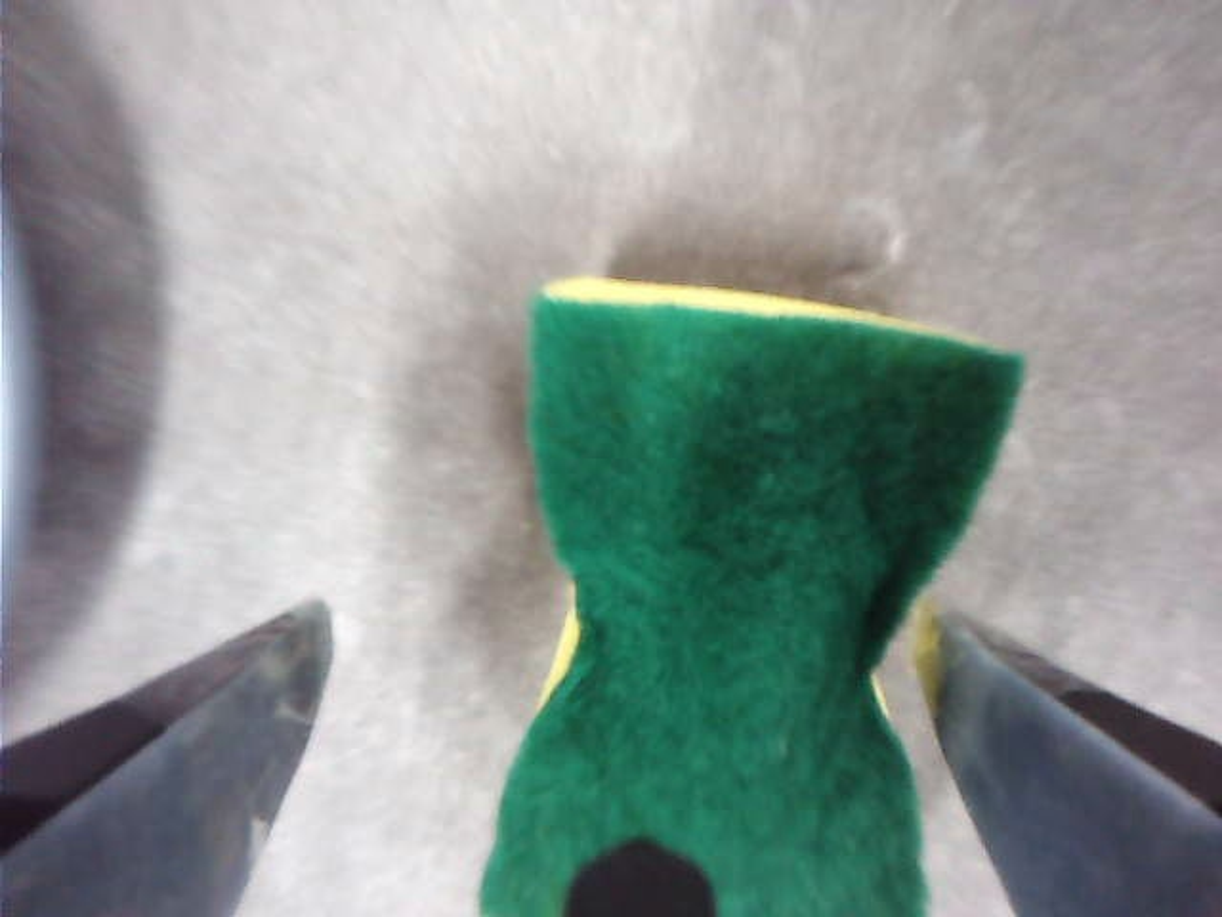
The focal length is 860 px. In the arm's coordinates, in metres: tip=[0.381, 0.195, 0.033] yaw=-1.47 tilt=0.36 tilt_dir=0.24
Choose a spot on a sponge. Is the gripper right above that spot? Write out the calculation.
Sponge: pixel (755, 575)
Where the gripper would land: (625, 622)
Gap right in the image ≈ 0.018 m
Gap up in the image ≈ 0.009 m
Image right, in the arm's axes = (cos(yaw), sin(yaw)) = (cos(-1.47), sin(-1.47)) = (0.101, -0.995)
Image up, in the arm's axes = (-sin(yaw), cos(yaw)) = (0.995, 0.101)
Move = gap right × image right + gap up × image up = 0.018 × (0.101, -0.995) + 0.009 × (0.995, 0.101) = (0.011, -0.017) m
New position = tip + move = (0.381, 0.195) + (0.011, -0.017) = (0.392, 0.178) m
Distance to move = √(0.011² + (-0.017)²) = 0.02025 m
Lined up (within 0.02 m)? 0.02025 ≥ 0.02, so no
